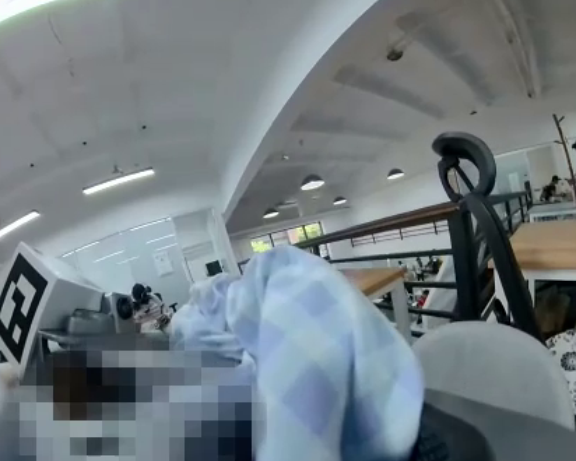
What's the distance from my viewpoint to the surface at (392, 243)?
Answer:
Around 590.7 centimetres.
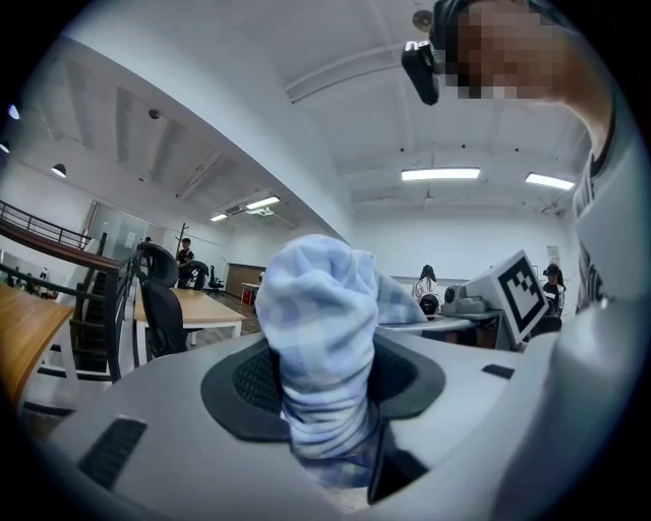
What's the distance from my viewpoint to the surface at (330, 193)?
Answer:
Around 244.1 centimetres.
